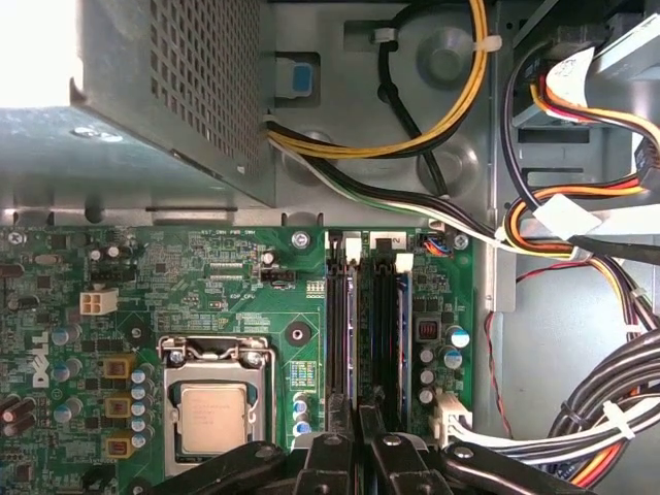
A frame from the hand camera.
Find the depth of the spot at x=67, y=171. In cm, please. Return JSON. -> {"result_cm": 9.4}
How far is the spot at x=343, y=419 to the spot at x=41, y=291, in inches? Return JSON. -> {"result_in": 6.2}
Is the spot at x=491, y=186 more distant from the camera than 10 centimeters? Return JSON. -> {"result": true}
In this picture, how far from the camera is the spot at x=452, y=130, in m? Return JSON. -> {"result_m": 0.152}
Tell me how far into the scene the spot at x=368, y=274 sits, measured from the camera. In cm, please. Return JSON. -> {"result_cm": 17.2}
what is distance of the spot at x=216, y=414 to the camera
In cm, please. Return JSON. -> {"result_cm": 18.3}
